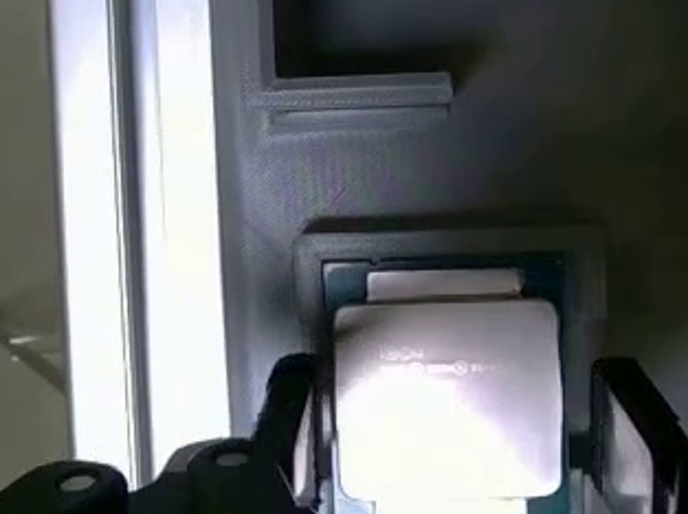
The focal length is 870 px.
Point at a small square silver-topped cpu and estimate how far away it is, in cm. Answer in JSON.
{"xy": [451, 438], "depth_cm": 15.8}
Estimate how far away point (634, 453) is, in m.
0.12
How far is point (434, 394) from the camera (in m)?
0.16
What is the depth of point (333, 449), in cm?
16.1
